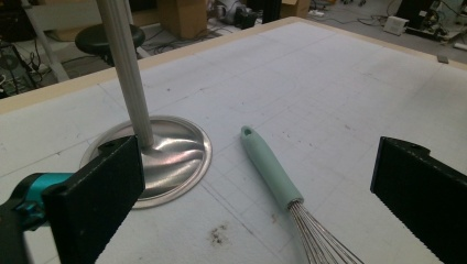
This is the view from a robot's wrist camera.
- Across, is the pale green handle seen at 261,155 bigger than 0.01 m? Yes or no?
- Yes
